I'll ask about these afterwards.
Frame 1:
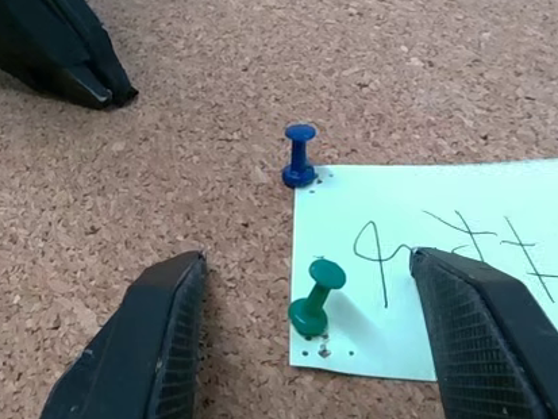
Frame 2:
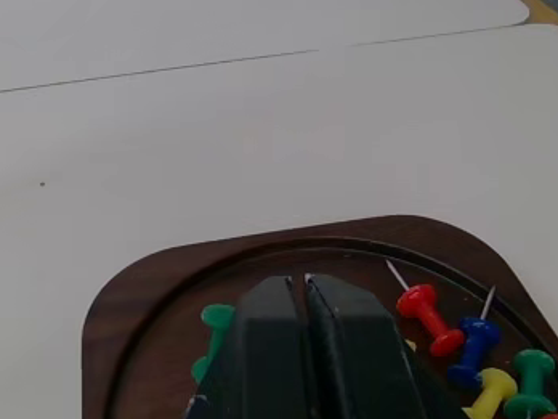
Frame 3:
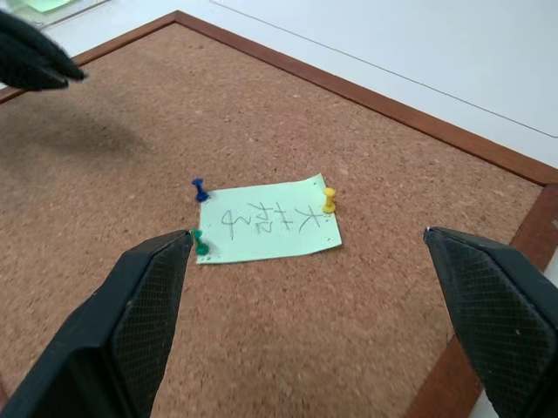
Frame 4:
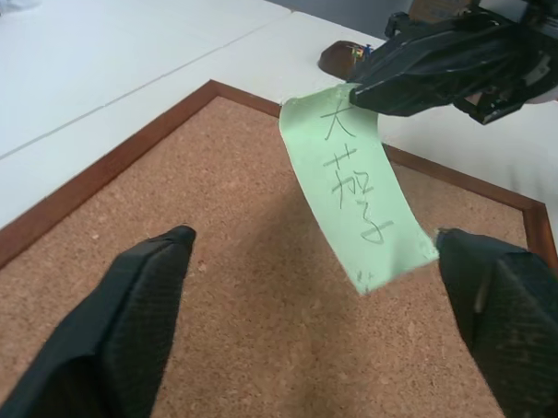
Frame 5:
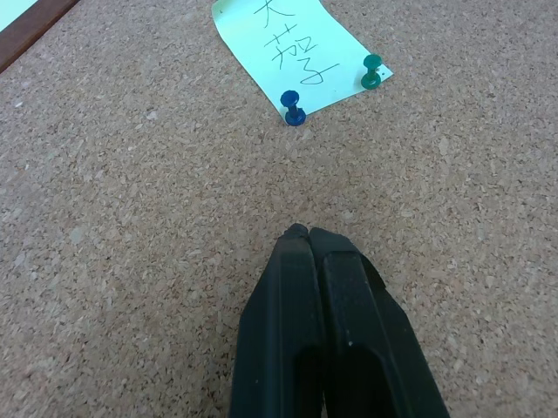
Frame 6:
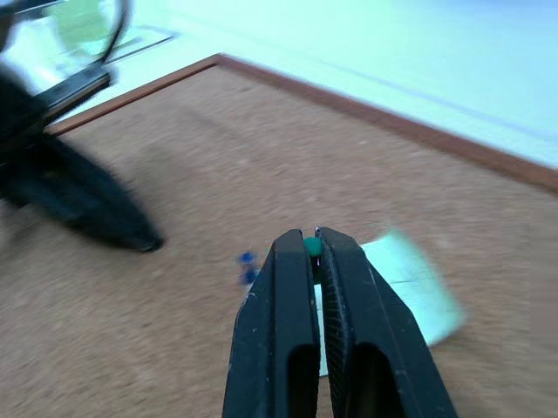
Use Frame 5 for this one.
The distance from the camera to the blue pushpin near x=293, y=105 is 122 mm.
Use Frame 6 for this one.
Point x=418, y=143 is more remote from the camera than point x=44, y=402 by 83 mm.
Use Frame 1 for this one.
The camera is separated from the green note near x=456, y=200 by 119 mm.
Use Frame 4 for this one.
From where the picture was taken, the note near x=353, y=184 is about 134 mm away.
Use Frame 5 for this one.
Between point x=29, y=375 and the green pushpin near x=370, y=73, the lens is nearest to point x=29, y=375.
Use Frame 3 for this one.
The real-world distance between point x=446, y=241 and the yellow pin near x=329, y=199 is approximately 96 mm.
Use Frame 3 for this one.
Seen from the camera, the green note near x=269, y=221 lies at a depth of 189 mm.
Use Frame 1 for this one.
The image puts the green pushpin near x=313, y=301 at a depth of 95 mm.
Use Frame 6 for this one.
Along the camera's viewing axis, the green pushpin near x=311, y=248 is 90 mm out.
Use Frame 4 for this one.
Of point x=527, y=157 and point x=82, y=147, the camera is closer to point x=82, y=147.
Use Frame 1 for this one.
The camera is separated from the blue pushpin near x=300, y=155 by 117 mm.
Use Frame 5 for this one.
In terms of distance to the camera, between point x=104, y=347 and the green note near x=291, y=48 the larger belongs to the green note near x=291, y=48.
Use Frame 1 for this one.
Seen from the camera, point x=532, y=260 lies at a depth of 109 mm.
